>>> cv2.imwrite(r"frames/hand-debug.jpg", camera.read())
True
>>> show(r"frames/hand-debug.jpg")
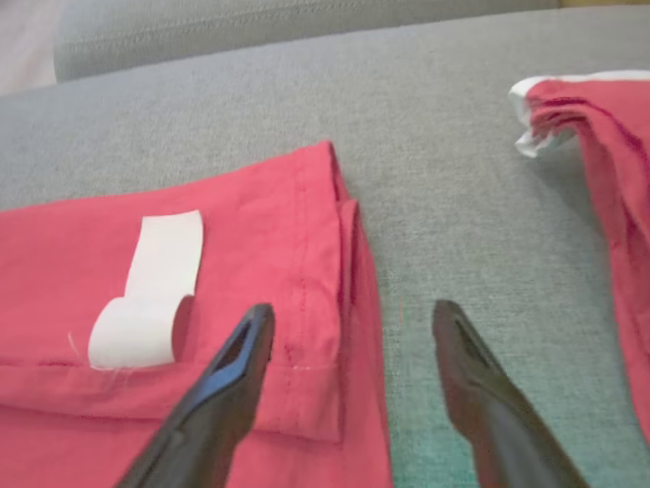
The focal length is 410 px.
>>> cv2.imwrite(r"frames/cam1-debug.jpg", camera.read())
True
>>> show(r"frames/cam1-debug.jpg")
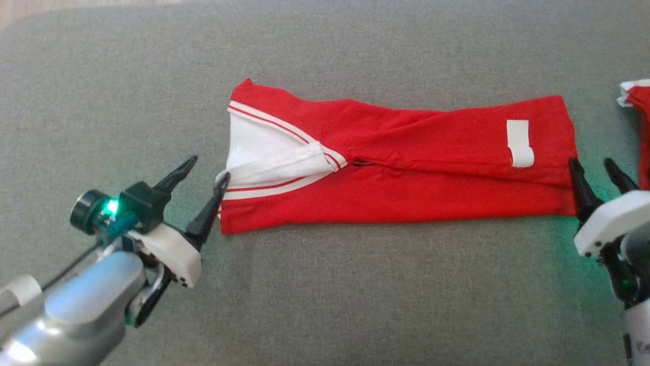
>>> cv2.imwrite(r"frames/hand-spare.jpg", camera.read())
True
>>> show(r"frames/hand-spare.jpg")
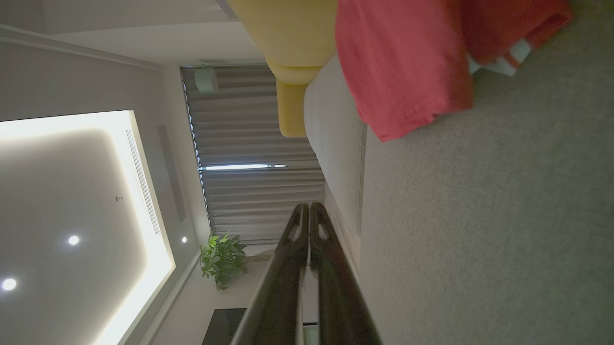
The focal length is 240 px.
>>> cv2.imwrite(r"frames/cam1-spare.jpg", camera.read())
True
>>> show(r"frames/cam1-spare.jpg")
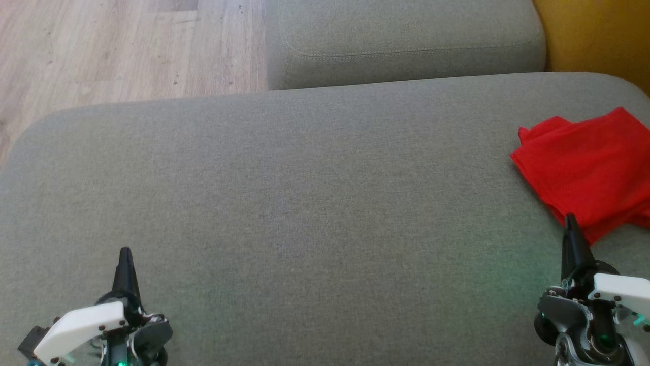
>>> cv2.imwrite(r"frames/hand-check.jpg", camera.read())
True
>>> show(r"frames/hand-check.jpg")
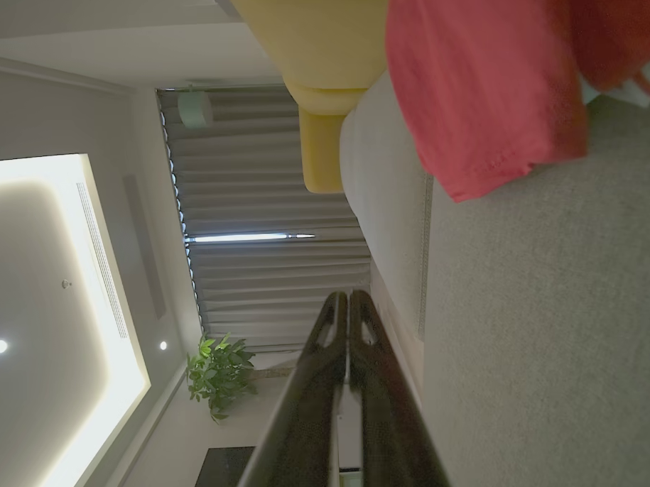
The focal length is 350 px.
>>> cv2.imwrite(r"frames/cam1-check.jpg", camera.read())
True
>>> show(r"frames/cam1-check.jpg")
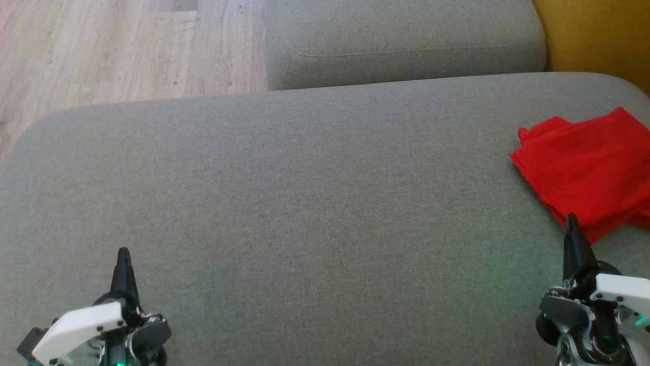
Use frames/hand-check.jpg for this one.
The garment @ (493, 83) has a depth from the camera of 15 cm.
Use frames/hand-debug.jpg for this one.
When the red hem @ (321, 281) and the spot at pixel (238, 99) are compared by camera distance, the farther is the spot at pixel (238, 99).
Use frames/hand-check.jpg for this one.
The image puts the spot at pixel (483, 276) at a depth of 23 cm.
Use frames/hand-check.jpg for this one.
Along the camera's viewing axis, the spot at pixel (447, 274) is 31 cm out.
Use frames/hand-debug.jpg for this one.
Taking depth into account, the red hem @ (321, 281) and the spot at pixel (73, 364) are 8 cm apart.
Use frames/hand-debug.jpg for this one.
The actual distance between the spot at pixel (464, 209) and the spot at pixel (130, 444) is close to 15 cm.
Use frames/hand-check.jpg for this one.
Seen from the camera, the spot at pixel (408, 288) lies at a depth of 63 cm.
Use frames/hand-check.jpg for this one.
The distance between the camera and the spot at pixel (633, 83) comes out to 12 cm.
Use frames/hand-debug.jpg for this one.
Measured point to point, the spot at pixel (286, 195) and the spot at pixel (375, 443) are 9 cm apart.
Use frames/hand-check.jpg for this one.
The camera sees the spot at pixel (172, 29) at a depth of 166 cm.
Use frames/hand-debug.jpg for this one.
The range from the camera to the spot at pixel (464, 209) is 17 cm.
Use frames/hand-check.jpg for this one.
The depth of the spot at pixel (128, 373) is 335 cm.
